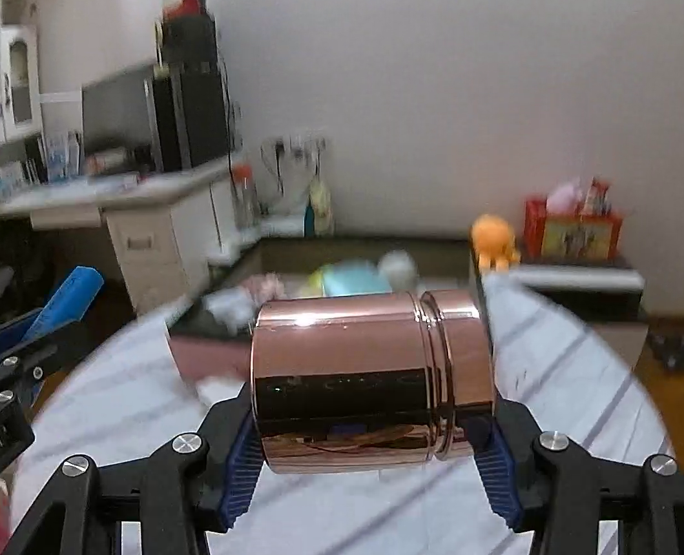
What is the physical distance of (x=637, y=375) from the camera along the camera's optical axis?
45.11 inches

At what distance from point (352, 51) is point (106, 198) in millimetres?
993

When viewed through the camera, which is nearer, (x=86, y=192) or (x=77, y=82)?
(x=86, y=192)

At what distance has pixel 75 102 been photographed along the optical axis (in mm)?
1663

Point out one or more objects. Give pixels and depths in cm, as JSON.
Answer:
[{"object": "striped bedsheet", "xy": [374, 554], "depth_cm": 19.0}, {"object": "rose-gold metal canister", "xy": [369, 386], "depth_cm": 8.2}]

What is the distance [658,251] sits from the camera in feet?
4.12

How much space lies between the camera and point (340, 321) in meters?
0.09

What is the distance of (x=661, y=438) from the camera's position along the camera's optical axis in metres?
0.22

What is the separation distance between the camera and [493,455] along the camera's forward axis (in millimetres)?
81

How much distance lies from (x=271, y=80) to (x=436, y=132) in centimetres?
65.6

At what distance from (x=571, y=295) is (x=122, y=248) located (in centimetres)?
147.3

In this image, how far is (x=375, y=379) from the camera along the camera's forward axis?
0.08 meters

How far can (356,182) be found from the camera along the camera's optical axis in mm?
1480

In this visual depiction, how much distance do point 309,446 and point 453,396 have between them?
34 mm

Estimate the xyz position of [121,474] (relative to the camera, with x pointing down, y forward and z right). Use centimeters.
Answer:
(4.3, 6.9, -4.8)

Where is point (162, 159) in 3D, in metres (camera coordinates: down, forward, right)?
(-0.408, 1.255, -0.635)

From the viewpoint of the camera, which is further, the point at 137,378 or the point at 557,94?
the point at 557,94

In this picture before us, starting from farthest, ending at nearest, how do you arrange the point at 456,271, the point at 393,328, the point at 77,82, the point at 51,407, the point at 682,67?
1. the point at 77,82
2. the point at 682,67
3. the point at 456,271
4. the point at 51,407
5. the point at 393,328
